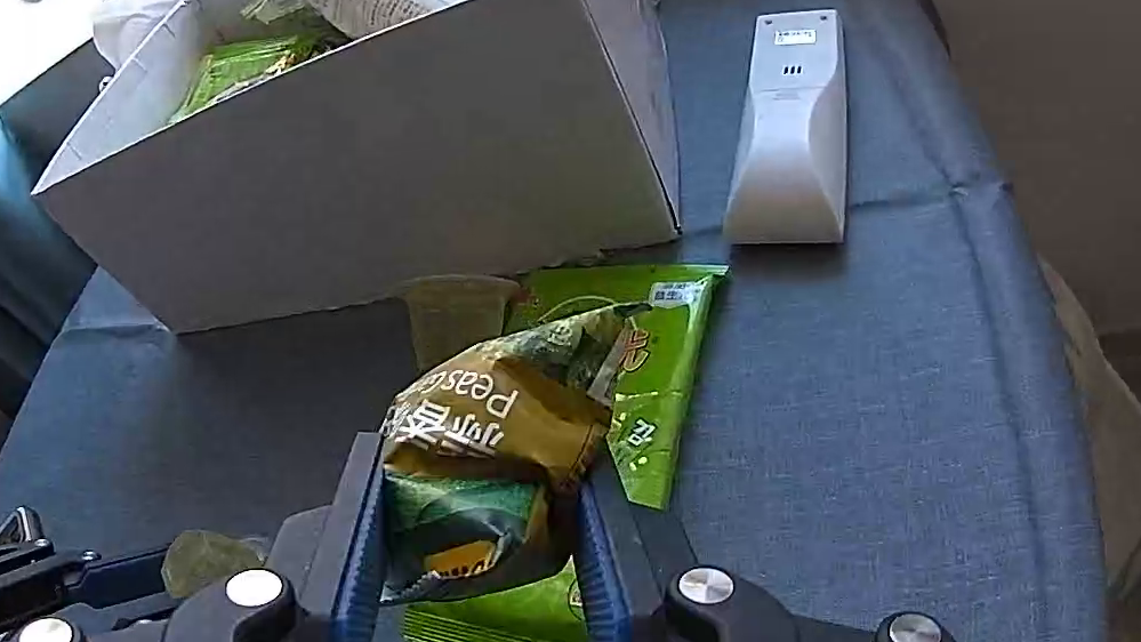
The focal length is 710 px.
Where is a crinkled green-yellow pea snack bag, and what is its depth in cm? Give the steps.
Position in the image: (495, 440)
Edges: (389, 416), (583, 473)
Span in pixels = sqrt((583 - 389)^2 + (473 - 416)^2) = 202 px
True span: about 3.2 cm
Depth = focal length * true span / span in pixels = 710 * 3.2 / 202 = 11.2 cm
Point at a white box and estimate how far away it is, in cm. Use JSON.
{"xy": [500, 130], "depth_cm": 23.4}
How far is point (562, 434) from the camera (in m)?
0.104
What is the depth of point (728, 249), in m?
0.251
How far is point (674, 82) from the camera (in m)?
0.330
